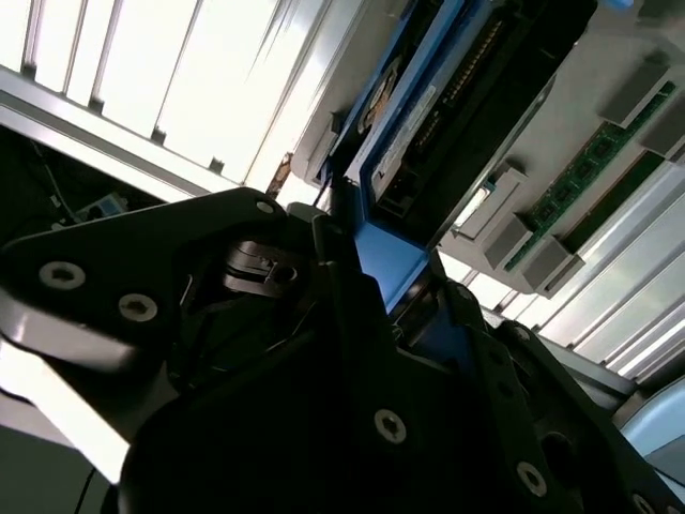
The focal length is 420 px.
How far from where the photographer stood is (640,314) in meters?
0.34

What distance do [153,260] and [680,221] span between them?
1.158ft

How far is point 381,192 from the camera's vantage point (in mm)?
126

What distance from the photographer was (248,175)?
280 millimetres

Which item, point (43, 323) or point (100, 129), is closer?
point (43, 323)

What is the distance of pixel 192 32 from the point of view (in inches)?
9.31

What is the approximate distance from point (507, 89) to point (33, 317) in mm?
113

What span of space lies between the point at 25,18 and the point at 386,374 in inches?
11.27

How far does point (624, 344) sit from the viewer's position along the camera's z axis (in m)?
0.35

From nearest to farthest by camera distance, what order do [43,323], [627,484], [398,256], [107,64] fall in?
[43,323] < [627,484] < [398,256] < [107,64]

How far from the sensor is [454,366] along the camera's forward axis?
0.10m

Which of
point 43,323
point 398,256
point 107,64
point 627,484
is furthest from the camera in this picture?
point 107,64

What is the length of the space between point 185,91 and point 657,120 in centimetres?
28.3

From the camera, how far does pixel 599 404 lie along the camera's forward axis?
0.39 m

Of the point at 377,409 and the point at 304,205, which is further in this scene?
the point at 304,205

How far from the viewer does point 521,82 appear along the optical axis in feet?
0.35

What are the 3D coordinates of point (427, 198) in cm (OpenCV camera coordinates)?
(2.5, -1.6, 12.2)

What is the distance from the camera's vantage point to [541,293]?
291 millimetres

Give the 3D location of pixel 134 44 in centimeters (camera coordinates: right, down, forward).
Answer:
(-11.8, -12.0, 23.9)

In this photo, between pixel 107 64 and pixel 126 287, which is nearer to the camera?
pixel 126 287

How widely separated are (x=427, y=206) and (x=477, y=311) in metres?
0.03

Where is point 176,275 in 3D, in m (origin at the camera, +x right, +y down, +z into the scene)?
(-0.031, 0.004, 0.079)

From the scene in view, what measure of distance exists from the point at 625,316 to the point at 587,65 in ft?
0.68
